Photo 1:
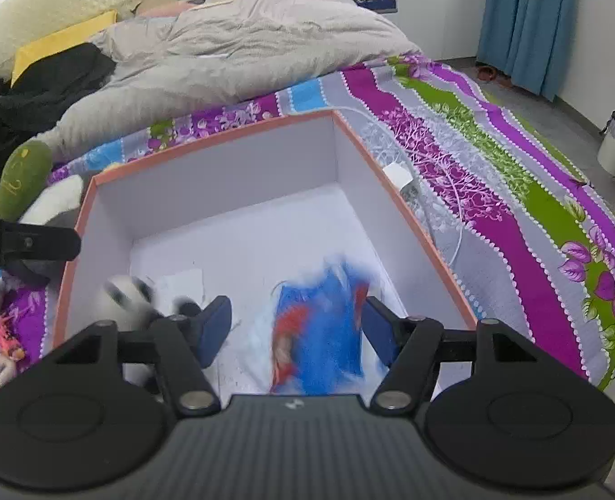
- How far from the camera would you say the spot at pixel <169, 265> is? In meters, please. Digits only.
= 0.398
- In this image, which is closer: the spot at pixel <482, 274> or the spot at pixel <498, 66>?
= spot at pixel <482, 274>
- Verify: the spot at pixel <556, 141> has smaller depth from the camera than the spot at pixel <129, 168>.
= no
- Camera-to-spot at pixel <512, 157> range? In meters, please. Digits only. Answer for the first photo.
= 0.460
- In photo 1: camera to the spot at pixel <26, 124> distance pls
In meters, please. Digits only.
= 0.496
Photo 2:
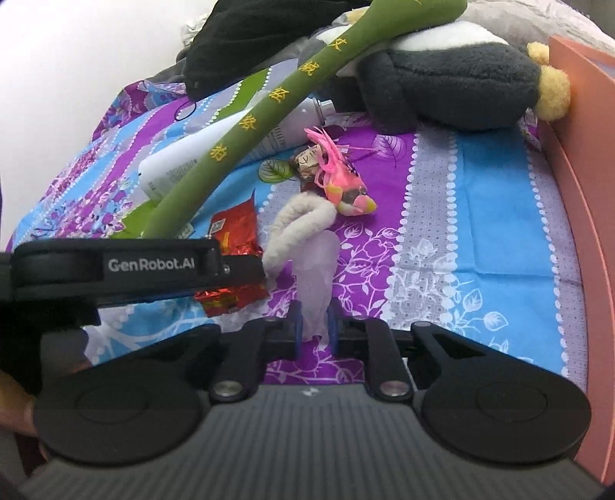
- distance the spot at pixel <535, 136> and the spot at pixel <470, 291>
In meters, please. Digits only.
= 0.216
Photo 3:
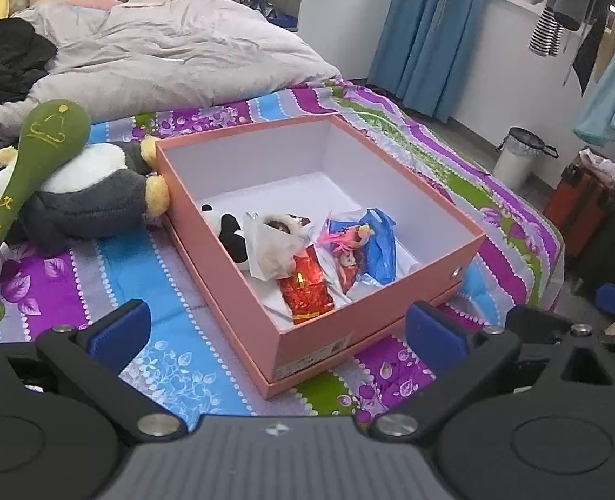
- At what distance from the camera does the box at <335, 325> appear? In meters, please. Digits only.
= 0.376
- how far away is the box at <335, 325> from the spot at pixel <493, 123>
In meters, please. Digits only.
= 2.359
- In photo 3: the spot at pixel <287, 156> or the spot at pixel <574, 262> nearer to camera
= spot at pixel <287, 156>
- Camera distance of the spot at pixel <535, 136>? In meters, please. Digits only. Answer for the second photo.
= 0.224
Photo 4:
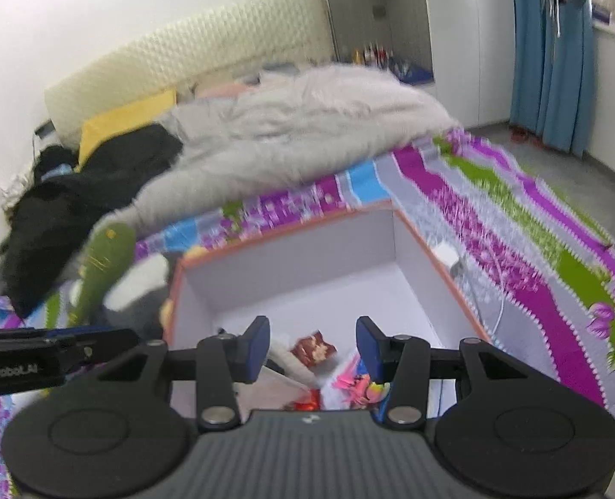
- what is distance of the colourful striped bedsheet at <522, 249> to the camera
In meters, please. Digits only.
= 0.431
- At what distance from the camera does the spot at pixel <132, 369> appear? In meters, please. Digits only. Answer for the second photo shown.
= 0.060
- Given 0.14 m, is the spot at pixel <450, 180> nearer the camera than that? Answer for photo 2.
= no
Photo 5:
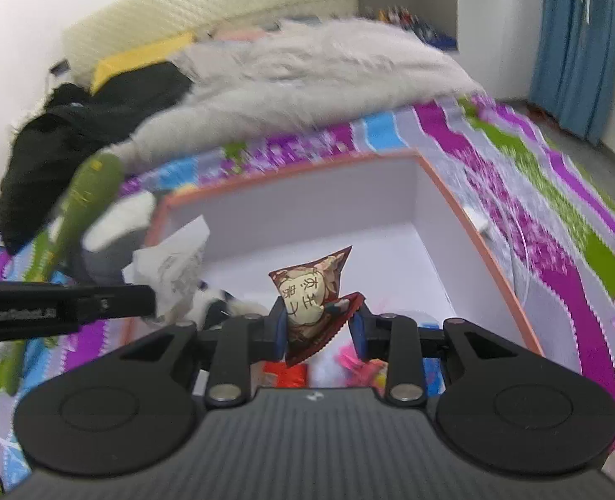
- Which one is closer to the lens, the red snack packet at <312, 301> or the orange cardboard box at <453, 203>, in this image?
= red snack packet
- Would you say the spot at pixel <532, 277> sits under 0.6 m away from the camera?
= yes
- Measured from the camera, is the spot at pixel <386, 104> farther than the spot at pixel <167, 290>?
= yes
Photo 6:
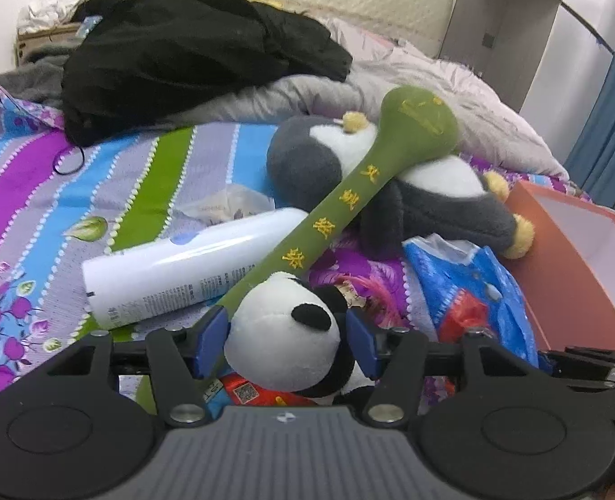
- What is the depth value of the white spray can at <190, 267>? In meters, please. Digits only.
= 0.250
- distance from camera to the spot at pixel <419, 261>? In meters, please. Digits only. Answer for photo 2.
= 0.179
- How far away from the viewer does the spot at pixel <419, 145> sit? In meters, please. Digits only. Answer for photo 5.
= 0.523
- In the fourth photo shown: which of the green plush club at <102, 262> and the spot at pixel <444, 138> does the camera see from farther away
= spot at pixel <444, 138>
